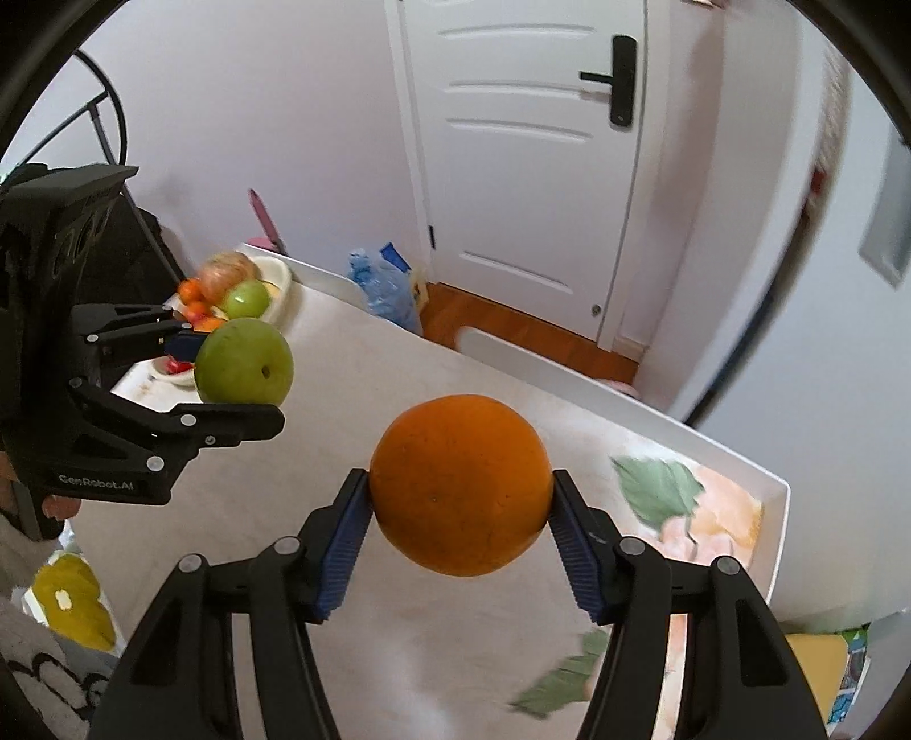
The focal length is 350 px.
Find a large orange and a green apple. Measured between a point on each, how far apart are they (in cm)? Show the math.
Large orange: at (460, 471), depth ≈ 9.7 cm
Green apple: at (245, 363), depth ≈ 14.3 cm
Gap in the image plane ≈ 10.6 cm
Depth gap = 14.3 - 9.7 = 4.6 cm
Straight-line distance = √(gap in the image plane² + depth gap²) = √(10.6² + 4.6²) = 11.6 cm
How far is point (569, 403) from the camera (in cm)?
23.5
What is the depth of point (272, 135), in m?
0.66
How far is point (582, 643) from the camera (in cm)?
14.7
